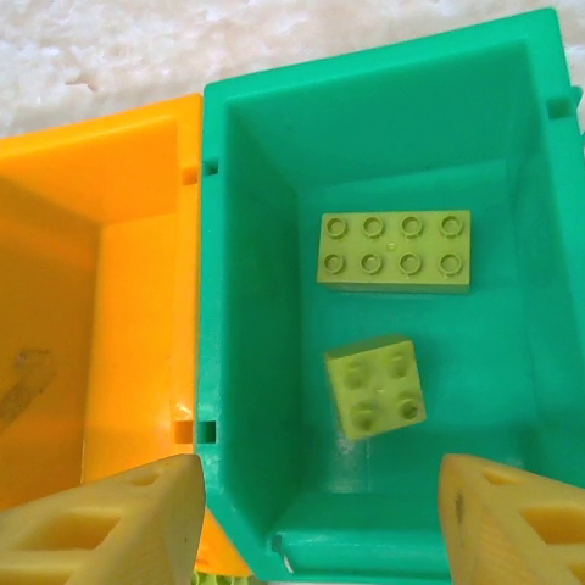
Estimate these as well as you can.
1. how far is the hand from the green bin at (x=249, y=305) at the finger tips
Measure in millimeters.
87 mm
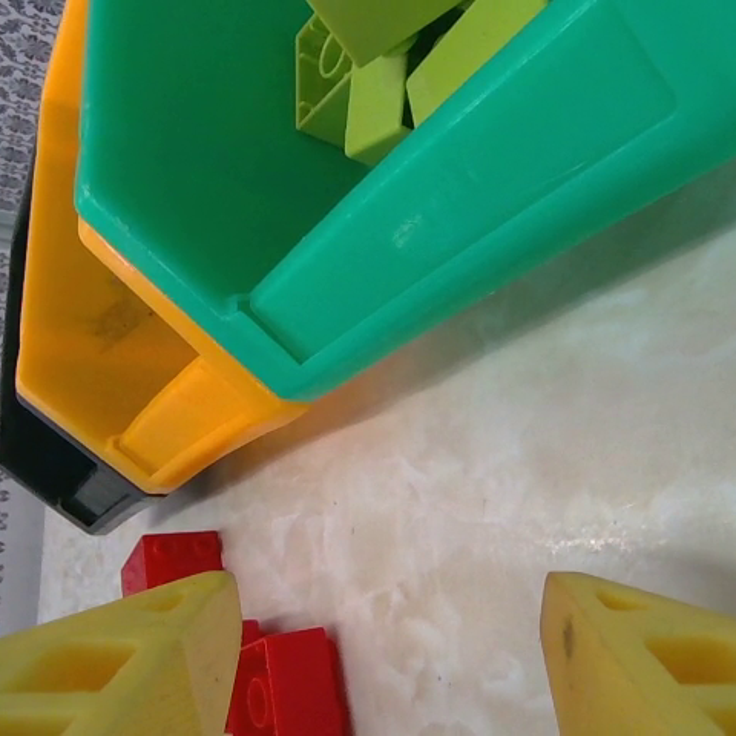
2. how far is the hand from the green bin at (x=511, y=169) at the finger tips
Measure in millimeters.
67 mm
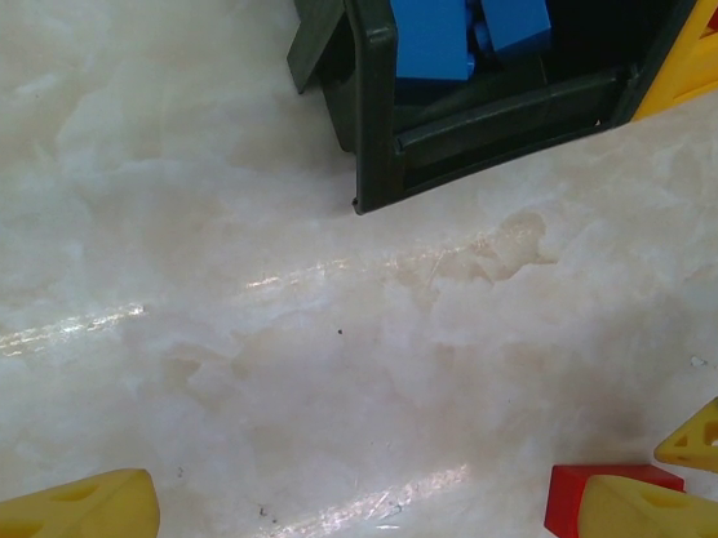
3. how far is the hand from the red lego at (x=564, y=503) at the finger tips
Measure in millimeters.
178 mm
